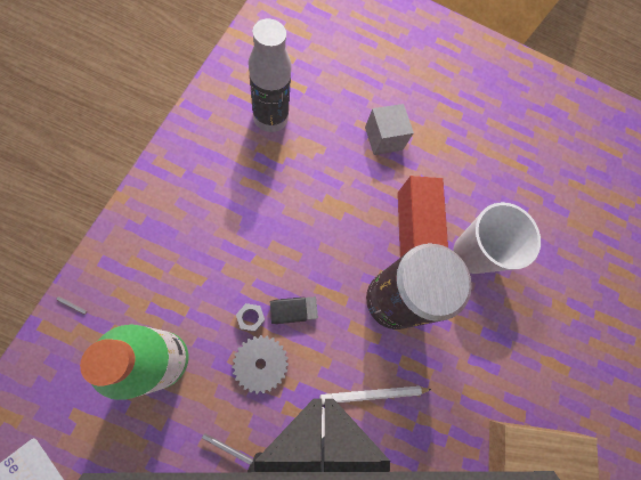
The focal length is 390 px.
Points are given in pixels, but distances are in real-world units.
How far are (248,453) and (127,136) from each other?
1.023m

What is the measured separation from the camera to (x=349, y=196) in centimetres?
46.9

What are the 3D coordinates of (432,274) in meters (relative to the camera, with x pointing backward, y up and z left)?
(-0.324, -0.029, -0.094)

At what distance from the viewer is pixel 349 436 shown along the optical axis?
12.6 cm

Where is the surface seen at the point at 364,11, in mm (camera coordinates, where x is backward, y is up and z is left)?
(-550, 321, -63)

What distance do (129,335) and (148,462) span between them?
0.154 metres

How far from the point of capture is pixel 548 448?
0.381 metres

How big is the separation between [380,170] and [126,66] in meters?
1.059

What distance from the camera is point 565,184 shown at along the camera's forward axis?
509mm

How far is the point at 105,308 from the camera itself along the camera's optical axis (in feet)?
1.328

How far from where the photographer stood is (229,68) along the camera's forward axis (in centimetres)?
49.9

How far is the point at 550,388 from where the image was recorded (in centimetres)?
43.1

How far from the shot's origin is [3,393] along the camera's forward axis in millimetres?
375

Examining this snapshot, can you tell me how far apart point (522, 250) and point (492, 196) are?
0.334ft
